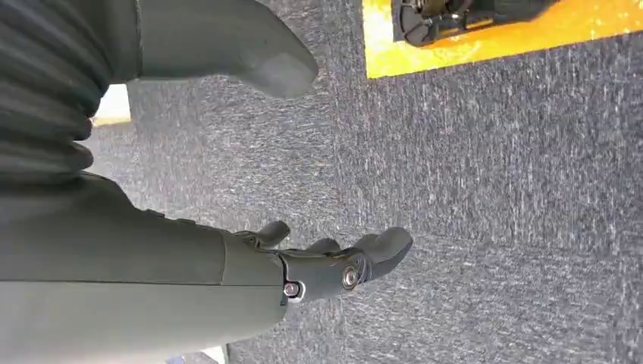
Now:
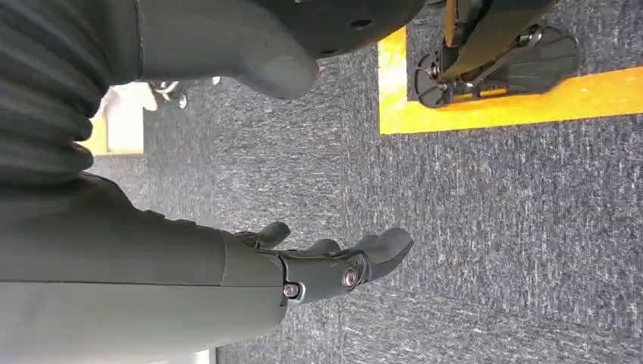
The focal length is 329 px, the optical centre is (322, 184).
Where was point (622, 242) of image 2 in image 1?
[604, 166]
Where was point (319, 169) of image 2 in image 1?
[308, 120]
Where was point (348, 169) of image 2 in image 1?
[337, 117]
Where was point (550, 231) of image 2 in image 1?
[536, 162]
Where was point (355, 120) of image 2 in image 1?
[341, 66]
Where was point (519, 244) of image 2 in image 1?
[506, 177]
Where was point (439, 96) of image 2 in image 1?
[425, 33]
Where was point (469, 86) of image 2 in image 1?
[455, 17]
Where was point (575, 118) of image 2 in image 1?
[561, 45]
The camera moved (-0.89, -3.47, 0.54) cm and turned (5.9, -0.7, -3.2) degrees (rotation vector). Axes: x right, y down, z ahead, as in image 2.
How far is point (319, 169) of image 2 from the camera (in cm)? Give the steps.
Match in image 1: (308, 120)
Lens distortion: small
Corrected for the turn = (308, 120) rotated by (-5.9, 0.7, 3.2) degrees = (315, 154)
Shift in y = 154 - 169 = -15 px
Pixels from centre = 154 - 184 = -30 px
Depth = (focal length · move down - pixels from centre · move ahead) / shift = (329 · (-3.47) - (-30) · 0.54) / (-15) = (-1141.63 - (-16.2)) / (-15) = -1125.43 / (-15) = 75.0 cm
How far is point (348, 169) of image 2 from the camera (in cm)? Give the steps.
Match in image 1: (337, 117)
Lens distortion: small
Corrected for the turn = (337, 117) rotated by (-5.9, 0.7, 3.2) degrees = (343, 153)
Shift in y = 153 - 169 = -16 px
Pixels from centre = 153 - 184 = -31 px
Depth = (focal length · move down - pixels from centre · move ahead) / shift = (329 · (-3.47) - (-31) · 0.54) / (-16) = (-1141.63 - (-16.74)) / (-16) = -1124.89 / (-16) = 70.3 cm
